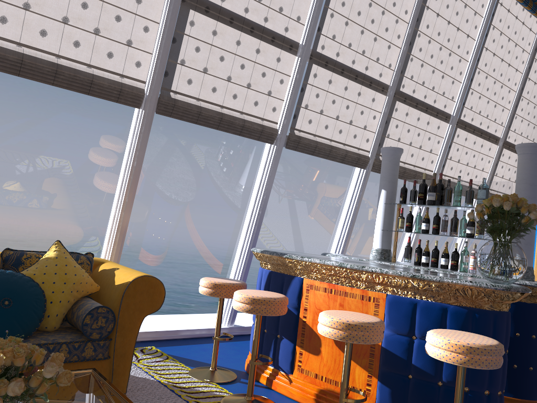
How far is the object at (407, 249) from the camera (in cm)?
434.3
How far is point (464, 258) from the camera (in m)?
4.005
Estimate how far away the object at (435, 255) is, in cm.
416.9
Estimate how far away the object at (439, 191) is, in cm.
422.3
